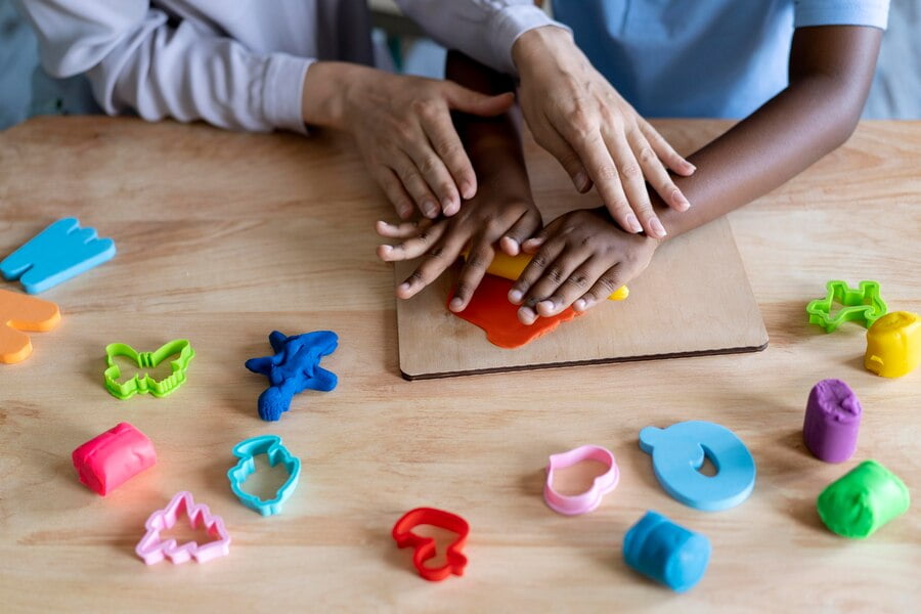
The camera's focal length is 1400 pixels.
Query: Depth of the flattened orange dough at pixel (506, 315) from the viewer, in m? Leave out the unit.
Result: 1.098
